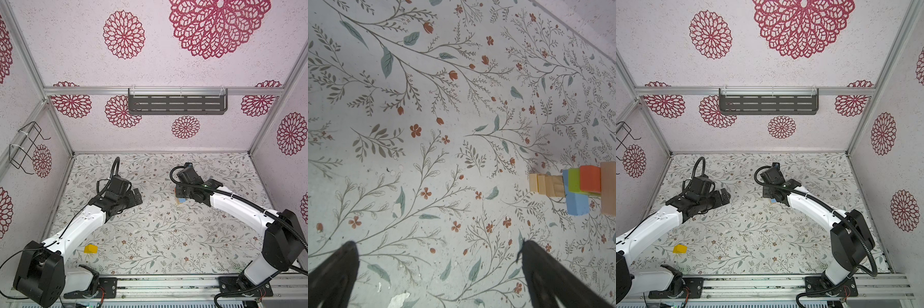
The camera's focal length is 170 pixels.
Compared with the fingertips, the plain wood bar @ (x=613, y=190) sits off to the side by 0.201 meters to the right.
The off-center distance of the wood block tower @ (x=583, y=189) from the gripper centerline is 0.180 meters to the right.
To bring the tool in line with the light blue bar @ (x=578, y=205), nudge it right.
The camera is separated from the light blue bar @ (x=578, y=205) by 0.241 meters.
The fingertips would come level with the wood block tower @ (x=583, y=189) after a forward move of 0.112 meters.
